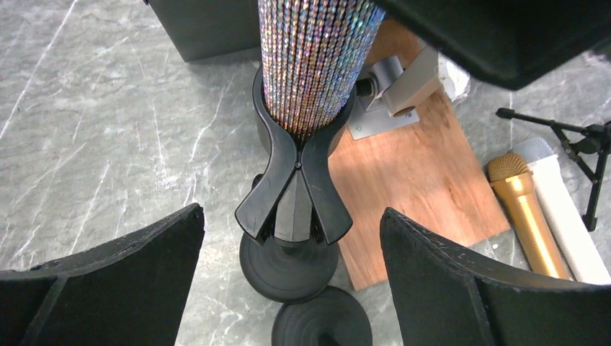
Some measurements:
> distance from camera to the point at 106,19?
418 mm
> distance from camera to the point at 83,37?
406 mm
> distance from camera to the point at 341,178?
384 mm
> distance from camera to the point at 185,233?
125 mm
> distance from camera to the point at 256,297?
345 mm
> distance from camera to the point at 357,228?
369 mm
